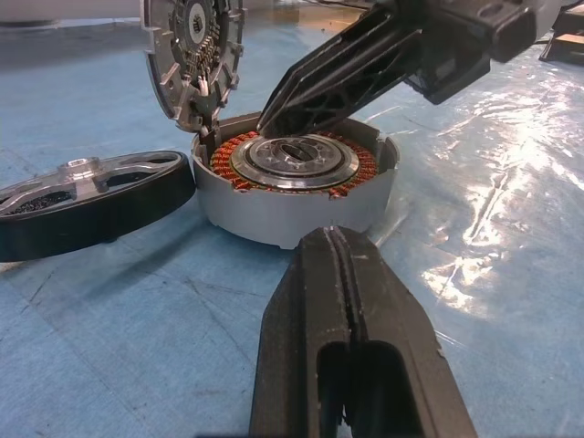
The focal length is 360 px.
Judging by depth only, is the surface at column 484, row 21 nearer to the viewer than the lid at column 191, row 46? yep
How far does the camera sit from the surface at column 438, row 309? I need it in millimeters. About 135 millimeters.
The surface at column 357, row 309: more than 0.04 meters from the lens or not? yep
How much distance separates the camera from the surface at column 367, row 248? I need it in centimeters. Approximately 8.0 centimeters.
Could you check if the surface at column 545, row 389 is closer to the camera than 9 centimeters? nope
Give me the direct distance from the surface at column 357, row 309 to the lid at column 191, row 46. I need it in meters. They're about 0.131 meters apart.
